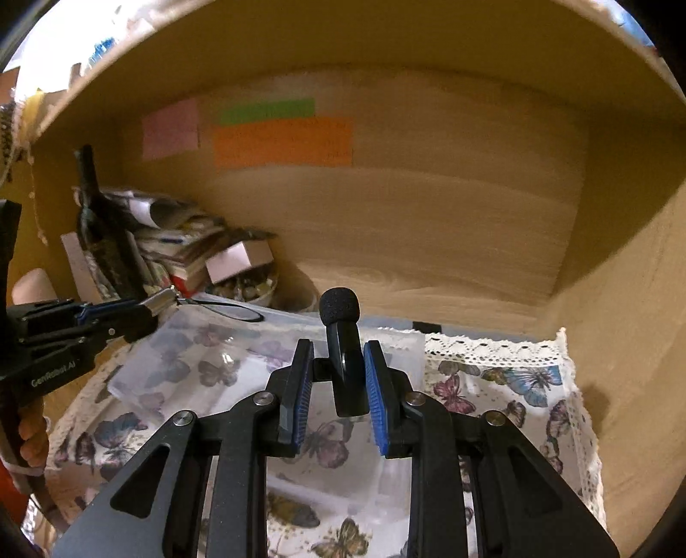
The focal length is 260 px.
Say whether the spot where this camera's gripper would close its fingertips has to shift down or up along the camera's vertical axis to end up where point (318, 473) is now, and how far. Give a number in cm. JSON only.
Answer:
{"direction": "down", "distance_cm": 12.6}

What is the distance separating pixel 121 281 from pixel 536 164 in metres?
0.55

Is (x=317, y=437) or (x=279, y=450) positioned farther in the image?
(x=317, y=437)

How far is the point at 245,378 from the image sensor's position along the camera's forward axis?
274 mm

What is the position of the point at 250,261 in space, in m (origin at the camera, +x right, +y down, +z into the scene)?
(-0.109, -0.030, 0.325)

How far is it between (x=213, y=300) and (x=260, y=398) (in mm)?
234

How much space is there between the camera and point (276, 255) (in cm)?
39.4

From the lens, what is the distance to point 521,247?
29.0 cm

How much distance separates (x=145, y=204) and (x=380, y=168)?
0.978 ft

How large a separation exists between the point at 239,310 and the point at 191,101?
32.8cm

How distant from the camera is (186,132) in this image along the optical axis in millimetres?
317

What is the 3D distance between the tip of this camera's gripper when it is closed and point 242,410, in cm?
6.4

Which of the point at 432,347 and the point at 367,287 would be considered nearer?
the point at 432,347

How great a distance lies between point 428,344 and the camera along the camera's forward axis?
307 millimetres

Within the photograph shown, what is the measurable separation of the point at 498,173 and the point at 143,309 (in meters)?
0.38

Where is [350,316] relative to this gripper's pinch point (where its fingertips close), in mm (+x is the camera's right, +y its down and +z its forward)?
(6, -21, 2)

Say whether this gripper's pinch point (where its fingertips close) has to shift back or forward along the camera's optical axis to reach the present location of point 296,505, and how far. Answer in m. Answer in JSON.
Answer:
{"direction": "forward", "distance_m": 0.030}

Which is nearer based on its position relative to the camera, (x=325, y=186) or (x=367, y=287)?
(x=325, y=186)

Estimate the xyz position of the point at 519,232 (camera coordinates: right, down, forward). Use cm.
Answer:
(24.0, -6.8, 28.3)

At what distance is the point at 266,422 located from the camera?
0.07 metres

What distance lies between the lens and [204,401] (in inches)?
9.47

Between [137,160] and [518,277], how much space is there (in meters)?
0.68

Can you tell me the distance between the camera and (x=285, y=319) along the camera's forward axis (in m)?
0.27

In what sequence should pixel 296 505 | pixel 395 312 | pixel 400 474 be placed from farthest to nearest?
pixel 395 312
pixel 400 474
pixel 296 505

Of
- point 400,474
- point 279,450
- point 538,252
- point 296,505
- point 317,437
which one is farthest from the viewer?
point 538,252

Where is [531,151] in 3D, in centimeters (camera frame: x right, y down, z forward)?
(23.6, -16.2, 22.5)

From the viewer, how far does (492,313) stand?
13.81 inches
